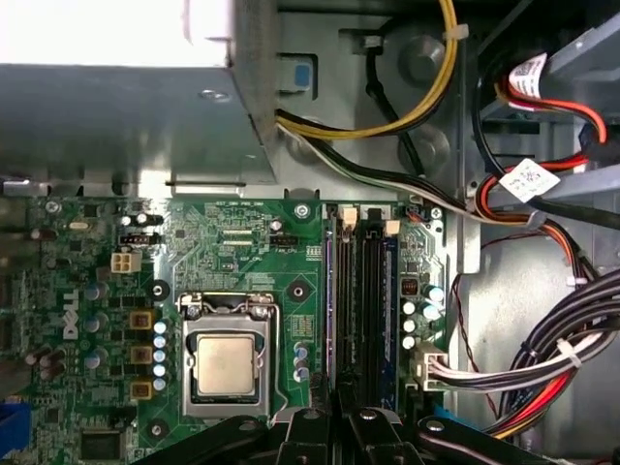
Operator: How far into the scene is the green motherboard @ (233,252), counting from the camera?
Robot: Somewhere near 20.6 centimetres.
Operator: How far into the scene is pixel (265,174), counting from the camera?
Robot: Somewhere near 18.1 centimetres.
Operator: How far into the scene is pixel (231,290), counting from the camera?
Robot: Somewhere near 20.5 centimetres.
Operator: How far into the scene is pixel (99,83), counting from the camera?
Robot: Somewhere near 7.2 centimetres.
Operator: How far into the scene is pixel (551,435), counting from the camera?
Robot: Somewhere near 23.0 centimetres.
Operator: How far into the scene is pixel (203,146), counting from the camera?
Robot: Somewhere near 12.4 centimetres.
